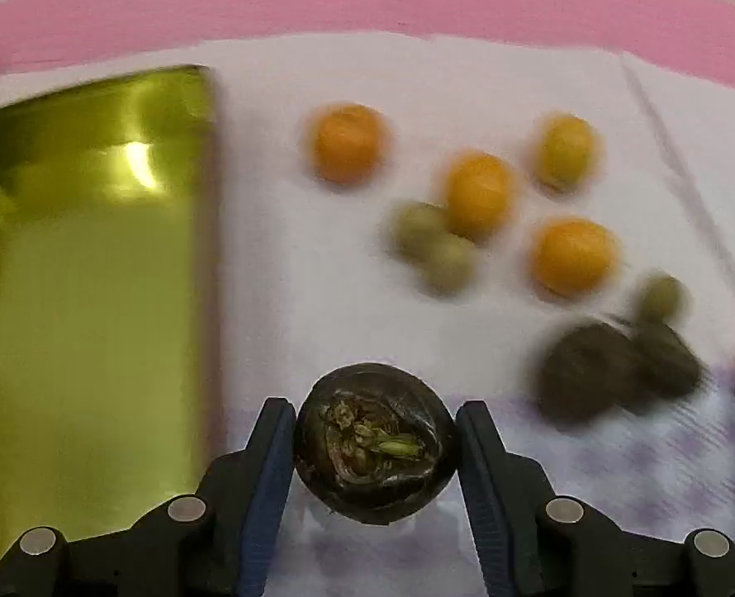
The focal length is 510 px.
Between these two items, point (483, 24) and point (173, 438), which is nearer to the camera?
point (173, 438)

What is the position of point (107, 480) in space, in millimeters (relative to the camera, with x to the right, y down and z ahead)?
(-101, 72, 171)

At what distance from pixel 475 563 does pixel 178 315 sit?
154 mm

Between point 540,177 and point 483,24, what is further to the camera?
point 483,24

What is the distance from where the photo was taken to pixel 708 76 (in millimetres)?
322

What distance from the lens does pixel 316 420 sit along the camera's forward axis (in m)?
0.11

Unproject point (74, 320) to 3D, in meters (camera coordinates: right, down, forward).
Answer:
(-0.131, 0.011, 0.201)

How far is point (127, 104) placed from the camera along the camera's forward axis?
0.22 meters

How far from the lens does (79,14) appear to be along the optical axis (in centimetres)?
32.2

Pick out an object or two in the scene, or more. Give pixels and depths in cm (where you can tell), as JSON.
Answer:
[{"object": "dark brown water chestnut", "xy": [376, 443]}, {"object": "gold tin tray", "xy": [40, 316], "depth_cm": 20.0}]

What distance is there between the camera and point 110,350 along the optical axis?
0.20 m

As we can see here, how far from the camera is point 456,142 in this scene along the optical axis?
261 millimetres

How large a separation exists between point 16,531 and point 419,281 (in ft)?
0.68

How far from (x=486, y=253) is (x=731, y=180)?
7.63 inches

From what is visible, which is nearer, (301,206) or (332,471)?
(332,471)

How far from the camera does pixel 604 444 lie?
0.19 metres

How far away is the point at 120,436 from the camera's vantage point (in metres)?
0.18

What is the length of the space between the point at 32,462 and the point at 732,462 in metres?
0.31
